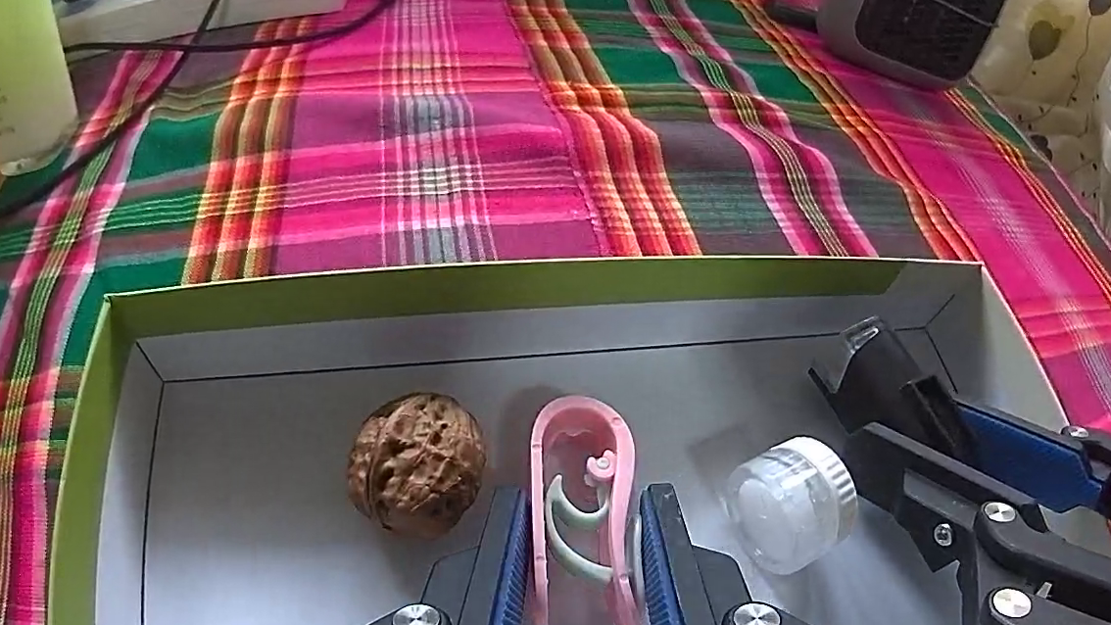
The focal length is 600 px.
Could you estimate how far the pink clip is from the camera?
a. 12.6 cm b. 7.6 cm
a
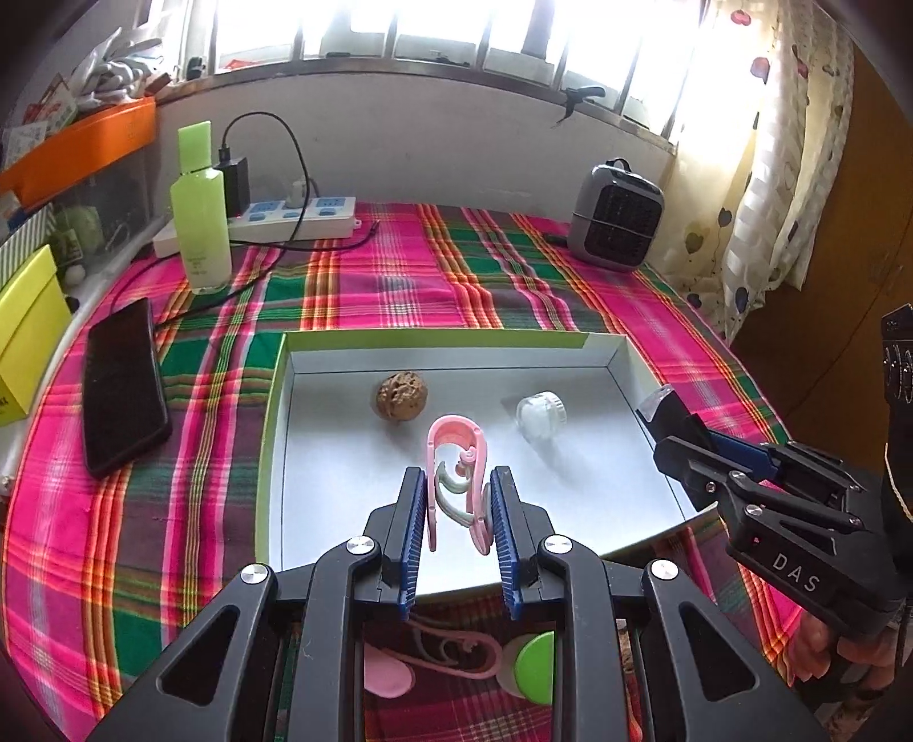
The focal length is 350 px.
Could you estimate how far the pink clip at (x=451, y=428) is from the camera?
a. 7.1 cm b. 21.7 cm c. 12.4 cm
c
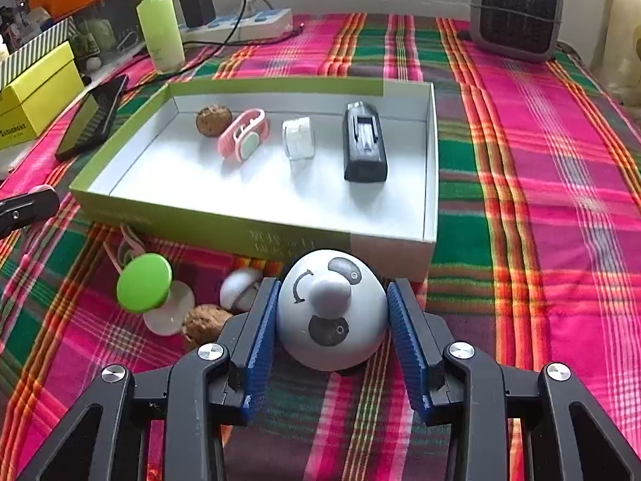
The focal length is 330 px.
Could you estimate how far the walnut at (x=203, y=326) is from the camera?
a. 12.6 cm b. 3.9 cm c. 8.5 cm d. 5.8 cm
a
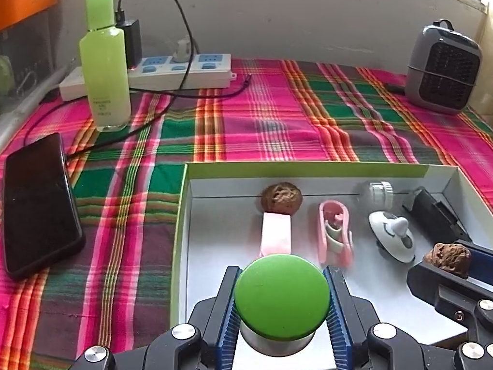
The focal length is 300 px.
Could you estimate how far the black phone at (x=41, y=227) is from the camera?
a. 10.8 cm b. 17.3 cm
b
